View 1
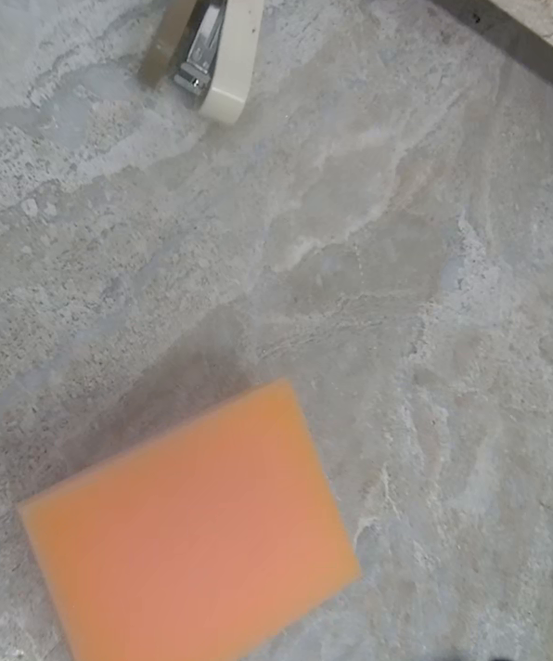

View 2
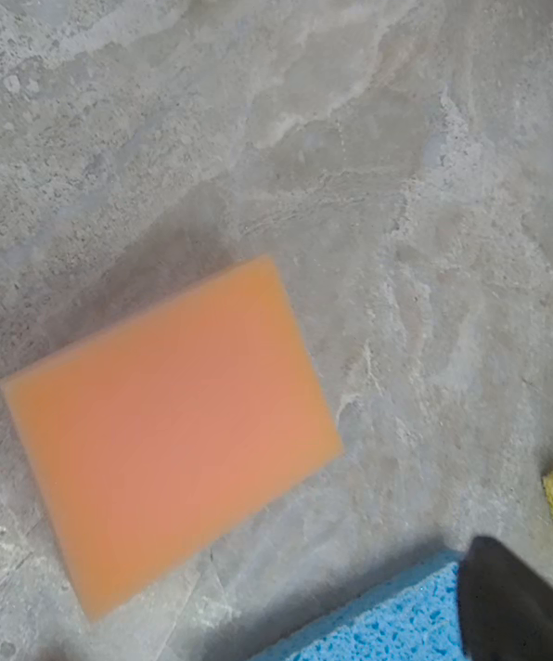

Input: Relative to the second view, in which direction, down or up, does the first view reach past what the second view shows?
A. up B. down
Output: A
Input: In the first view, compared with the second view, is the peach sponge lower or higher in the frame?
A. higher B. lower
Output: B
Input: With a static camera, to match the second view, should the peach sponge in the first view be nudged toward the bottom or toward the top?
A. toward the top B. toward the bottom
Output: A
